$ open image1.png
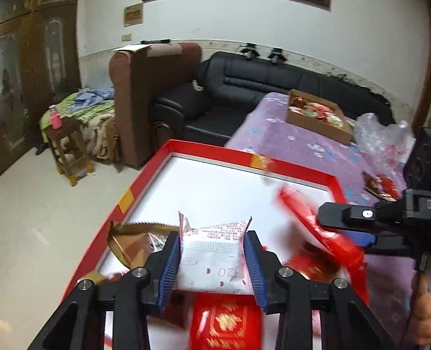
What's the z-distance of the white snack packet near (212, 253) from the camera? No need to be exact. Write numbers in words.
One hundred ten millimetres.
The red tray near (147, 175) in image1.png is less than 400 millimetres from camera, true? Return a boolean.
True
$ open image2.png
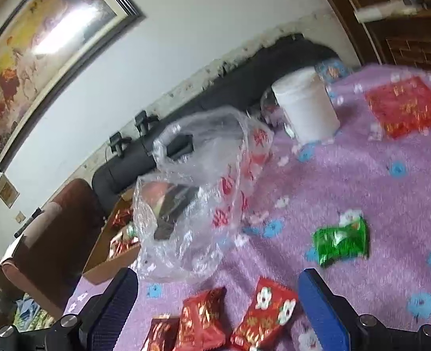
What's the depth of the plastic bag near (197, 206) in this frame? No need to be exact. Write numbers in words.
Three hundred nineteen millimetres.
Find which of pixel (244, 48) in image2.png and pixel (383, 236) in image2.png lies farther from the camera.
Pixel (244, 48) in image2.png.
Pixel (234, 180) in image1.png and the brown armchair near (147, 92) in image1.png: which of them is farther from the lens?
The brown armchair near (147, 92) in image1.png.
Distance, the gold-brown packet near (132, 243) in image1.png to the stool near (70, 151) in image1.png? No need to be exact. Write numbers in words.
One thousand eight hundred forty-two millimetres.
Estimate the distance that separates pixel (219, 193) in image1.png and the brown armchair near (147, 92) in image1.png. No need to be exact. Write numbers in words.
One thousand one hundred eighty-one millimetres.
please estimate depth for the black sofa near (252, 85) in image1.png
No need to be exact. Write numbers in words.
One thousand four hundred twenty-five millimetres.
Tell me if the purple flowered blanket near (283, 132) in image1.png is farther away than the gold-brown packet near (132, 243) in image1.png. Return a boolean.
True
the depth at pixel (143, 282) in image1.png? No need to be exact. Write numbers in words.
Sixty-five millimetres.
